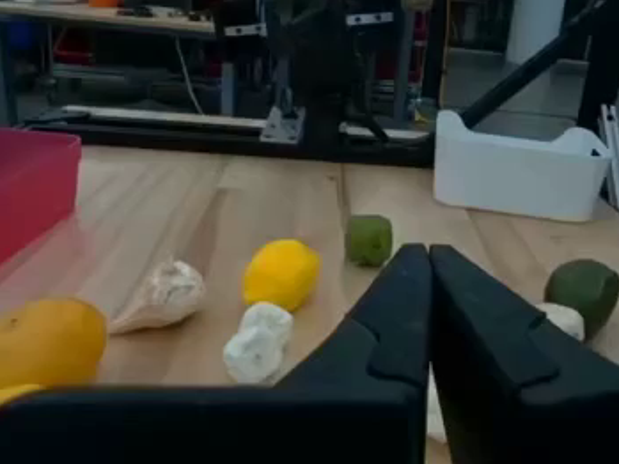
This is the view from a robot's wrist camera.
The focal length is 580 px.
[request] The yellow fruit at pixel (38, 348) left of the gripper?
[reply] yes
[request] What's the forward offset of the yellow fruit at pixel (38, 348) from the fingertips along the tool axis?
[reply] About 0.150 metres along the axis.
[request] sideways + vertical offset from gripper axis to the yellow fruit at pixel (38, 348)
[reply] Move the gripper 0.190 metres to the left and 0.130 metres down.
